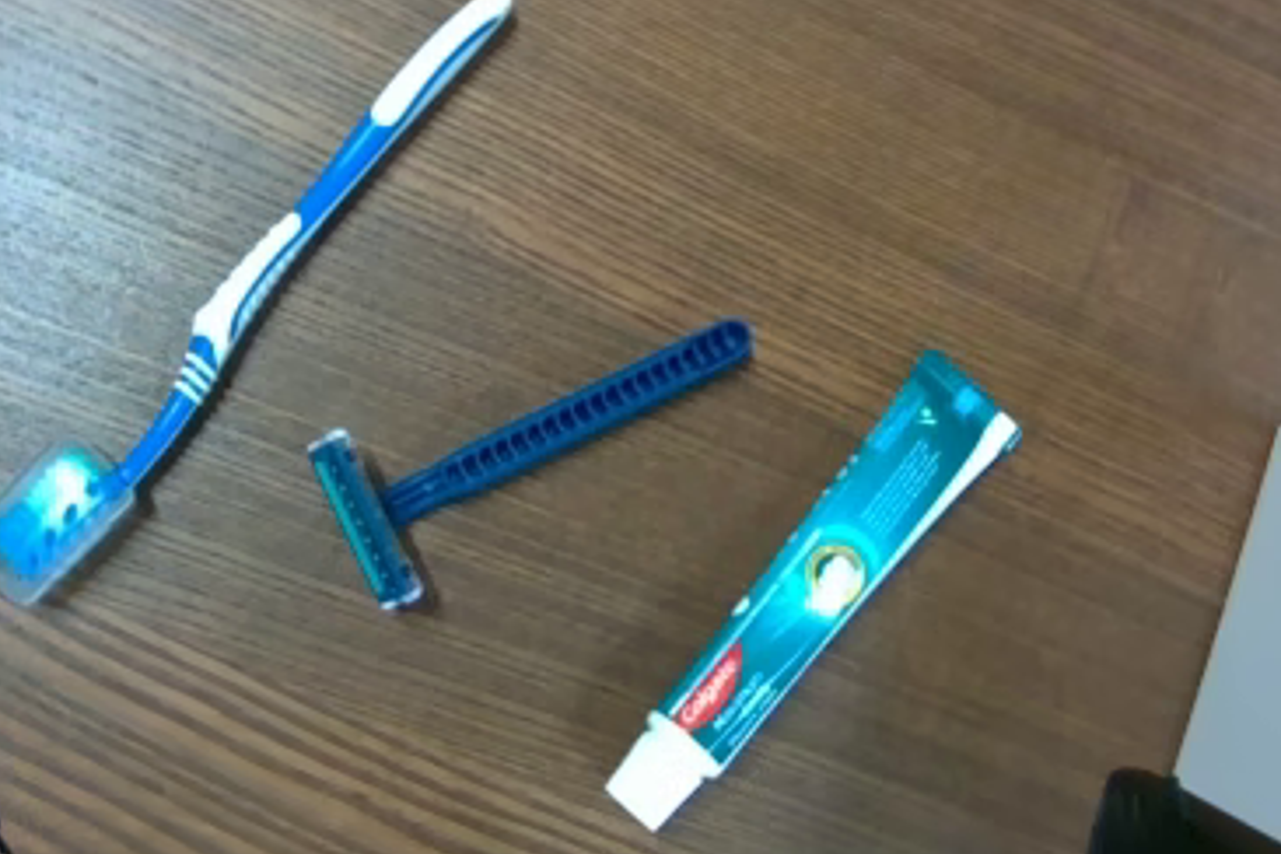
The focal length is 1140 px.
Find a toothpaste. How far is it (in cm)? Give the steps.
Position in the image: (939, 439)
Edges: (613, 796), (978, 390)
Apparent span = sqrt((978 - 613)^2 + (796 - 390)^2) = 546 px
True span: about 14.2 cm
Depth = focal length * true span / apparent span = 1140 * 14.2 / 546 = 29.6 cm
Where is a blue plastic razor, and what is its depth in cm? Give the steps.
Position in the image: (705, 351)
Edges: (345, 531), (750, 347)
Apparent span = sqrt((750 - 345)^2 + (531 - 347)^2) = 445 px
True span: about 11.0 cm
Depth = focal length * true span / apparent span = 1140 * 11.0 / 445 = 28.2 cm
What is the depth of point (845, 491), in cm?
29.0
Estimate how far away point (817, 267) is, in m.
0.30
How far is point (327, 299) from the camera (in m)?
0.28
